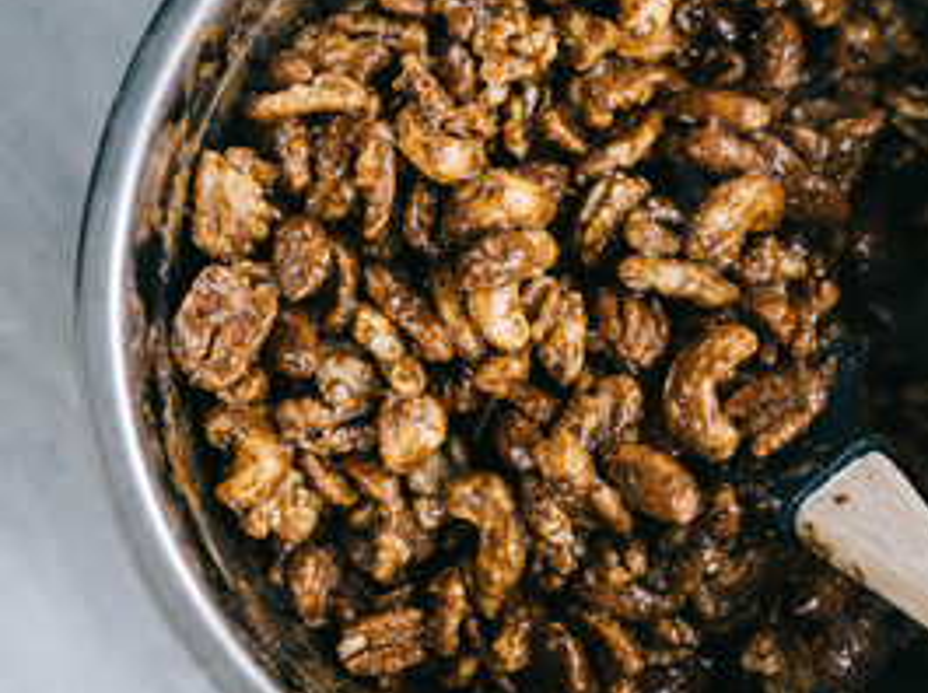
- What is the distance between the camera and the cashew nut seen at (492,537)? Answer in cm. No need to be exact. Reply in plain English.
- From where the picture was taken, the cashew nut seen at (492,537) is about 49cm away.
